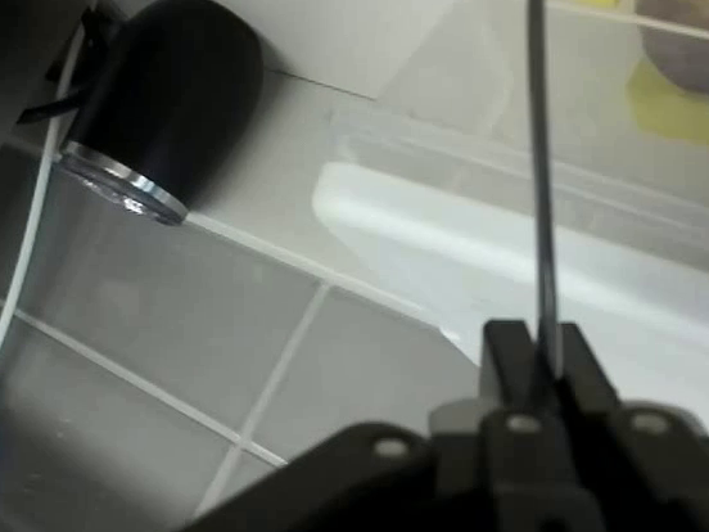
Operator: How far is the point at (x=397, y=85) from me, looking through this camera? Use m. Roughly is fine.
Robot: Around 0.23 metres.
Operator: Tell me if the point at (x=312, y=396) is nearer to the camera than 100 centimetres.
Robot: Yes.
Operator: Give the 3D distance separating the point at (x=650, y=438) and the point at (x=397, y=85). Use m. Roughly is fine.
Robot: Around 0.13 metres.
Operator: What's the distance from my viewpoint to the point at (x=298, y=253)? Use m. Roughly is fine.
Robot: Around 0.53 metres.
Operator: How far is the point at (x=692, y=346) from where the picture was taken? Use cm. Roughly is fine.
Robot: Around 20 centimetres.
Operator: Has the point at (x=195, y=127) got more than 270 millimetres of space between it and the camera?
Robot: Yes.
